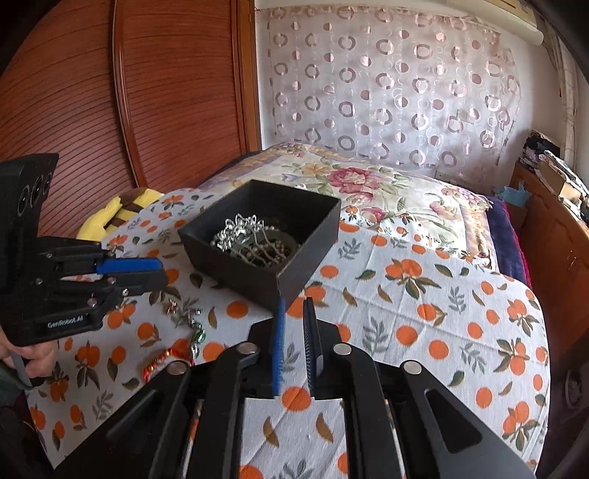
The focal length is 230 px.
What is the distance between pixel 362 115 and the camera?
5.405 feet

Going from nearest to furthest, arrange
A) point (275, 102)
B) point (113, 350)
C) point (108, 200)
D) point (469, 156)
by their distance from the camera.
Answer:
point (113, 350) < point (108, 200) < point (469, 156) < point (275, 102)

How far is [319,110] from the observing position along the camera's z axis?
1.787m

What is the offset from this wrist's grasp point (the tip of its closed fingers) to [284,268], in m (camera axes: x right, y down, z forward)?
(-0.008, -0.022, 0.036)

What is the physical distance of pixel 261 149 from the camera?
2.244 meters

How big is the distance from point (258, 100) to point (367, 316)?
2.371 metres

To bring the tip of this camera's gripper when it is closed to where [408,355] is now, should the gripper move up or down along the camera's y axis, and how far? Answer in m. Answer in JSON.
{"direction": "down", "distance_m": 0.053}

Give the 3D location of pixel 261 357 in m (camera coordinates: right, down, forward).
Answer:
(-0.012, 0.041, 0.077)

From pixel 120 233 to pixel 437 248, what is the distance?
33.19 inches

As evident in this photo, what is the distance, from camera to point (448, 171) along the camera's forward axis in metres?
1.545

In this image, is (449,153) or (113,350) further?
(449,153)

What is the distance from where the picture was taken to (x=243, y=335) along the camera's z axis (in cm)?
18.4

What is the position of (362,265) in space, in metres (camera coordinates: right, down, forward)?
(0.076, 0.019, 0.241)

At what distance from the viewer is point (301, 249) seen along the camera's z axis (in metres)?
0.182

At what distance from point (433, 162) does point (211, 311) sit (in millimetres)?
2058

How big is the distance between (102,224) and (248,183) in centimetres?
46.4

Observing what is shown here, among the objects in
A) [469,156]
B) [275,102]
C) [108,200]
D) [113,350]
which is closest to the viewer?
[113,350]

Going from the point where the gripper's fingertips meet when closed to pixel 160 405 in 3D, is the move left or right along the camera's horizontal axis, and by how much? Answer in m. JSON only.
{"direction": "left", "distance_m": 0.040}

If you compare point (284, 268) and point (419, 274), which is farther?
point (419, 274)

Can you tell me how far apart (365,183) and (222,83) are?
3.027 feet

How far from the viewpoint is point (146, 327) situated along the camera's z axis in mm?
185

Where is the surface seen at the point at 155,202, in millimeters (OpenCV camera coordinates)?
(-278, -92, 391)

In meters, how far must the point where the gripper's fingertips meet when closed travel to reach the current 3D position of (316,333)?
0.041

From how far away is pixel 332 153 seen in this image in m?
1.298

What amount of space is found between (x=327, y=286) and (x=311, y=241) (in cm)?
5.5

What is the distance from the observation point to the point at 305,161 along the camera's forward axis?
119.3cm

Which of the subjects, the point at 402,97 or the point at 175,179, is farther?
the point at 402,97
